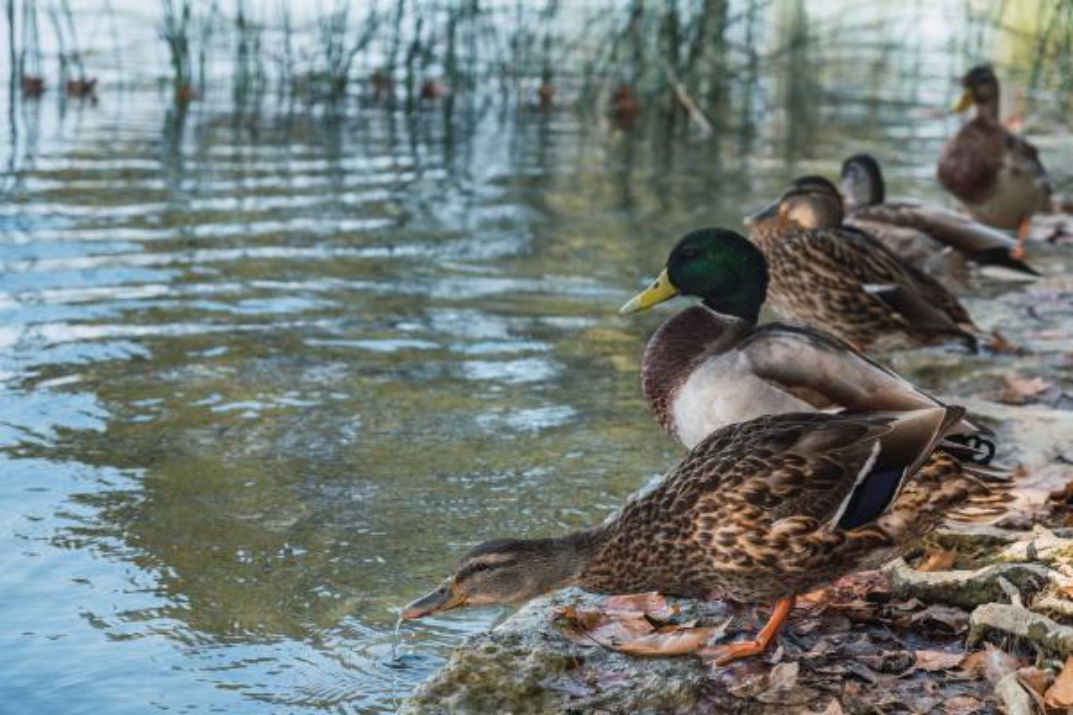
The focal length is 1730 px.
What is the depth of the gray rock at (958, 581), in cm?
385.5
